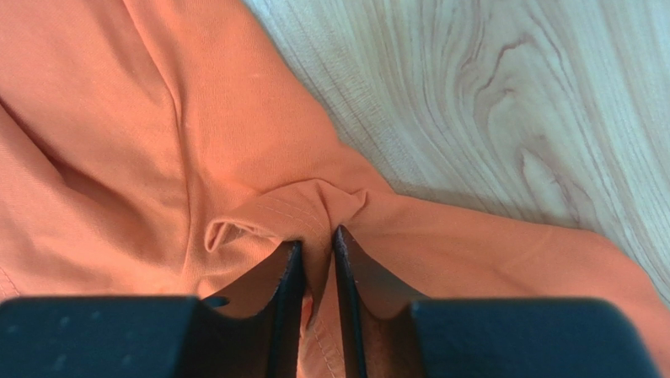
Query: Tell me the distance between the camera and the point at (282, 342). Measure in cm.
Result: That's 7.4 centimeters.
Query: For this image, determine the depth of the orange t-shirt seen at (94, 137). Measure in cm.
Result: It's roughly 13.7 centimeters from the lens.
Query: How far is the orange t-shirt seen at (94, 137) to the point at (561, 67)? Measure in cm.
Result: approx 18.4 centimeters
Query: Which is the more faraway one, the point at (181, 25) or the point at (399, 251)?
Result: It's the point at (399, 251).
